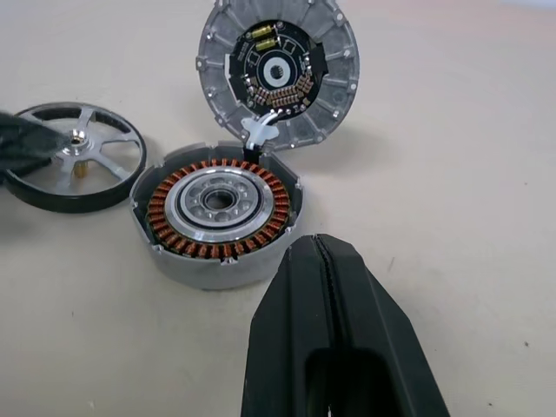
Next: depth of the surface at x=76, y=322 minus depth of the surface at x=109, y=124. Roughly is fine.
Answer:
Depth difference is -0.09 metres.
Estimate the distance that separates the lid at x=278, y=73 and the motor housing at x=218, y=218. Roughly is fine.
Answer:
They're about 0.09 metres apart.
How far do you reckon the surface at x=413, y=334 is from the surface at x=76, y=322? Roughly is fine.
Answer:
Straight line: 0.16 metres.
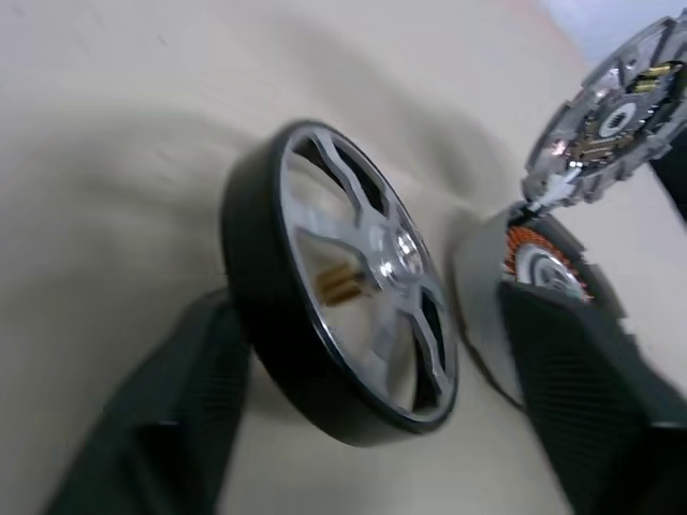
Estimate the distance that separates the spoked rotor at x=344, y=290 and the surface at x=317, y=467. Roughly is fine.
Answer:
They're about 0.04 metres apart.
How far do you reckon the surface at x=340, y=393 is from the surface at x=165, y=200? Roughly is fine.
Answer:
Straight line: 0.07 metres.
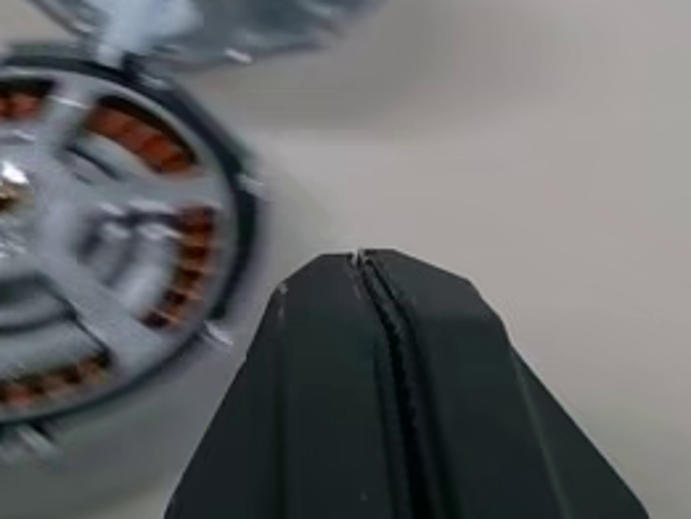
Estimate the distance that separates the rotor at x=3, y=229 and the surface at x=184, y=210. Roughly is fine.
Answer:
They're about 0.03 metres apart.
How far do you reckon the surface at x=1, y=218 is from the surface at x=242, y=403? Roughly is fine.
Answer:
Straight line: 0.13 metres.
